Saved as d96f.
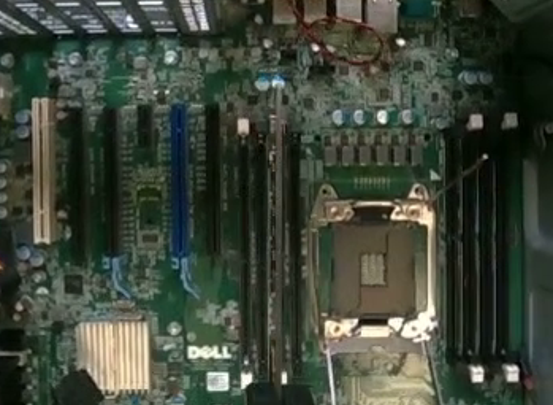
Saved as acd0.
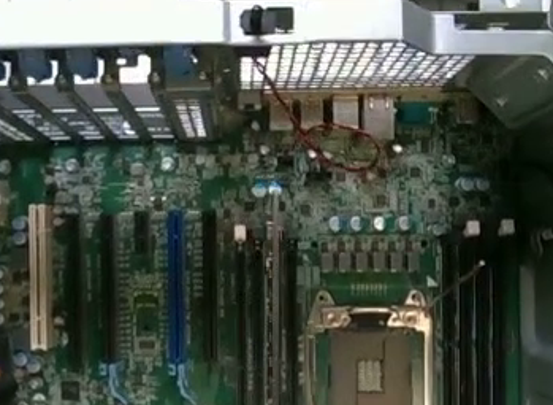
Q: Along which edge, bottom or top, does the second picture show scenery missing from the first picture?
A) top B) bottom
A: A) top
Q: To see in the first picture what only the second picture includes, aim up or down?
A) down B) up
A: B) up
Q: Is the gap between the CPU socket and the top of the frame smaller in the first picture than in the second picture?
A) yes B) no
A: A) yes
